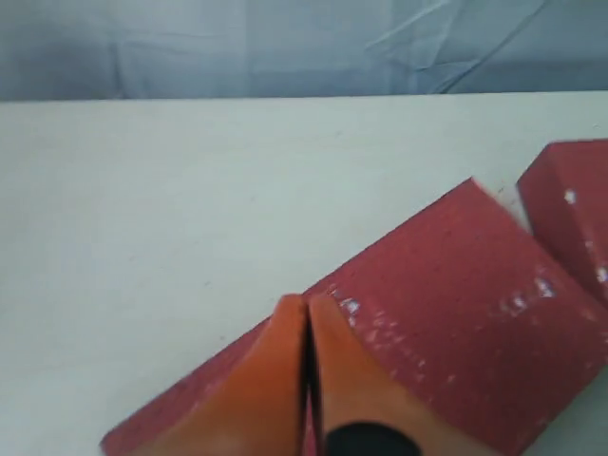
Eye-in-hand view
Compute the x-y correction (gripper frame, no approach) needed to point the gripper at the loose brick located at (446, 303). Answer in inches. Right: 2.9 in; down: 2.4 in
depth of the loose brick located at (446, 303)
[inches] Approx. 9.7 in
